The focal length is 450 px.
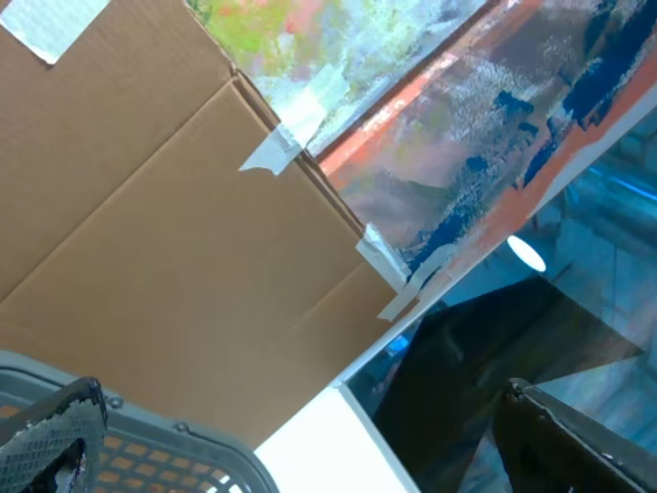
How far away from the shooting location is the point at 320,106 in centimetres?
53.0

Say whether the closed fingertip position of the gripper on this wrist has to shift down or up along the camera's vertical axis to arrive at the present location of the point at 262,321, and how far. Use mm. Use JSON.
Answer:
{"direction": "down", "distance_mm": 82}

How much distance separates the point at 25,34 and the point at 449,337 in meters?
0.931

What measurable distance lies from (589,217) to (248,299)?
9.281 feet

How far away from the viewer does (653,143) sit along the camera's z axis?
7.149ft

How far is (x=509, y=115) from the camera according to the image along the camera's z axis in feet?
2.337

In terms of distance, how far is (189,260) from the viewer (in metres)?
0.551

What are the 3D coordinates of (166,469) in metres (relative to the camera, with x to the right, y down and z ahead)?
(-0.192, 0.263, 0.510)

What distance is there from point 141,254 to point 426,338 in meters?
0.674

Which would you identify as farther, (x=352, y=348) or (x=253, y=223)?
(x=352, y=348)

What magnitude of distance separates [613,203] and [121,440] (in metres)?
2.853

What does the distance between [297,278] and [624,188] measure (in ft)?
8.035

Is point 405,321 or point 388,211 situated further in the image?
point 405,321

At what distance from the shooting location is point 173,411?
701 millimetres

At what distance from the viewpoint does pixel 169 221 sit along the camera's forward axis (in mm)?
505

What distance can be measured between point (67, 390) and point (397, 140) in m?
0.588

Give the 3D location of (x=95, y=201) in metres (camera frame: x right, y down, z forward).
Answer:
(-0.244, -0.046, 0.446)

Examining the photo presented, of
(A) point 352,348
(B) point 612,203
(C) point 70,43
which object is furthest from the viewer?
(B) point 612,203

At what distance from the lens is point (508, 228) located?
2.955 ft

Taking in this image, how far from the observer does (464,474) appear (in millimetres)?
805

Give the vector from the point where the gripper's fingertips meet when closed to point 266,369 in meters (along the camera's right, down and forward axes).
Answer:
(-0.101, 0.177, 0.666)

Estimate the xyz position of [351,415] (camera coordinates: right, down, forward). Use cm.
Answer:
(4.3, 33.3, 88.0)

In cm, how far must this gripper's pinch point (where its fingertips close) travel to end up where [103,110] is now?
40.1

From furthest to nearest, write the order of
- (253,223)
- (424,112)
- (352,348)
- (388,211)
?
(352,348), (388,211), (424,112), (253,223)

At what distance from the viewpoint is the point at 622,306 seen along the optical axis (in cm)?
300.6

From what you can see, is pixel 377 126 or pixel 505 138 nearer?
pixel 377 126

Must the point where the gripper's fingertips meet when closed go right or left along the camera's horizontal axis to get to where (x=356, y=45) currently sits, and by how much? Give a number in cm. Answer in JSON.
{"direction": "right", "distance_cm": 3.9}
